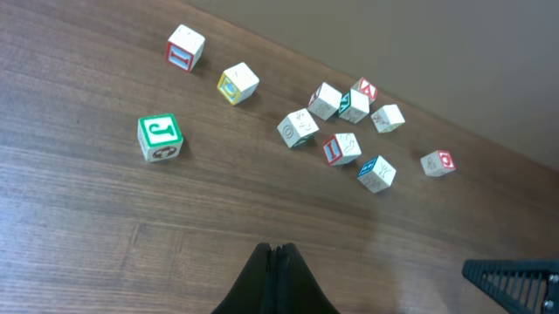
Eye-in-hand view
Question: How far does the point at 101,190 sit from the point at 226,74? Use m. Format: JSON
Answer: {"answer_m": 0.162}

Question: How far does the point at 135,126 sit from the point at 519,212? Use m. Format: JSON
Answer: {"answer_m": 0.627}

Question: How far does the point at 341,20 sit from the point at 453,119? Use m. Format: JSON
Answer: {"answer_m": 0.306}

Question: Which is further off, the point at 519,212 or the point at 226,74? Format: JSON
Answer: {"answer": "point at 519,212"}

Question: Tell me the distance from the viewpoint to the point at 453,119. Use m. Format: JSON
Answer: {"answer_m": 0.522}

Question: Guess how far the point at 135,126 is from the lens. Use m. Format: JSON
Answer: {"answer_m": 0.264}

